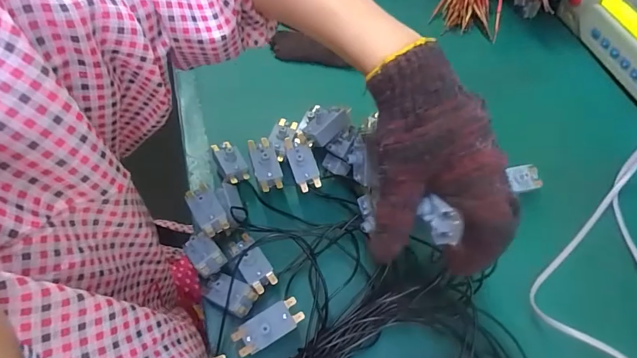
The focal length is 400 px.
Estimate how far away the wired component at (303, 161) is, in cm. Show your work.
Edges: (297, 131), (318, 188)
Real span ≈ 6.7 cm
Span in the image = √((318 − 297)² + (188 − 131)²) = 61 px
Distance from the camera = focal length × real span / span in the image = 400 × 6.7 / 61 = 43.9 cm
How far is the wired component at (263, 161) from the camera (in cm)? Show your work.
Edges: (252, 140), (267, 192)
Real span ≈ 6.0 cm
Span in the image = √((267 − 252)² + (192 − 140)²) = 54 px
Distance from the camera = focal length × real span / span in the image = 400 × 6.0 / 54 = 44.4 cm
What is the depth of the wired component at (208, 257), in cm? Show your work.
Edges: (191, 235), (218, 272)
Real span ≈ 4.3 cm
Span in the image = √((218 − 191)² + (272 − 235)²) = 46 px
Distance from the camera = focal length × real span / span in the image = 400 × 4.3 / 46 = 37.4 cm
